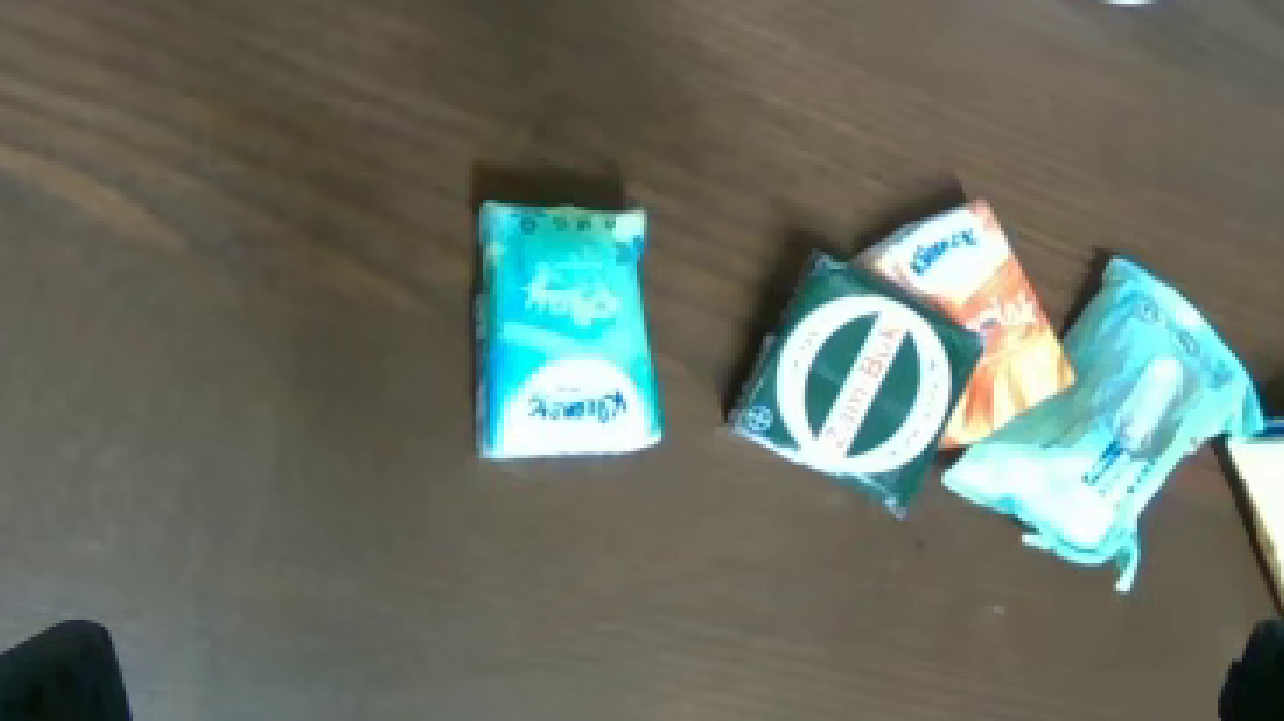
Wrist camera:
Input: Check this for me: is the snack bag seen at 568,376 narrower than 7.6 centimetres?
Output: yes
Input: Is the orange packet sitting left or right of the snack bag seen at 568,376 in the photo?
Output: right
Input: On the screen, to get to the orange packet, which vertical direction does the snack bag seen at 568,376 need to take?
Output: up
